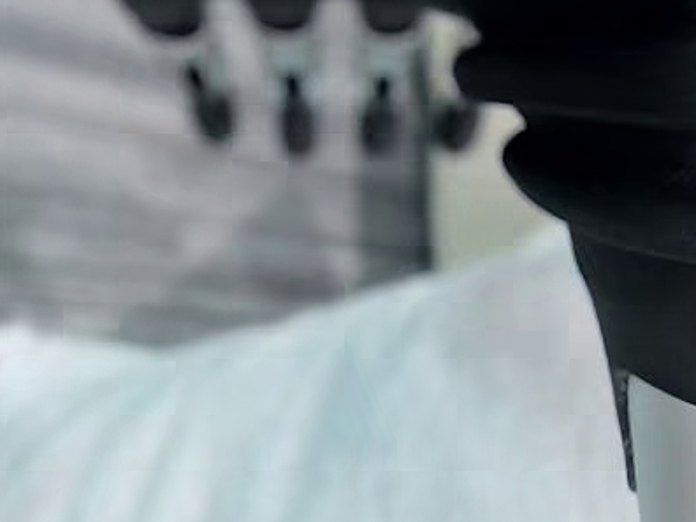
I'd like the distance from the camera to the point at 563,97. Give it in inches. 2.5 inches or so.
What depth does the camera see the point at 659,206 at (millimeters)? Depth: 62 millimeters.
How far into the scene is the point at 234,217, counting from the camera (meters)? Looks like 0.586 meters.
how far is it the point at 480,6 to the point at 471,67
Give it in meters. Best guess: 0.007 meters.
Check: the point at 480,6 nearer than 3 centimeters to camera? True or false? false
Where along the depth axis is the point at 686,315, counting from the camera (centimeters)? It's 7.2 centimeters away.
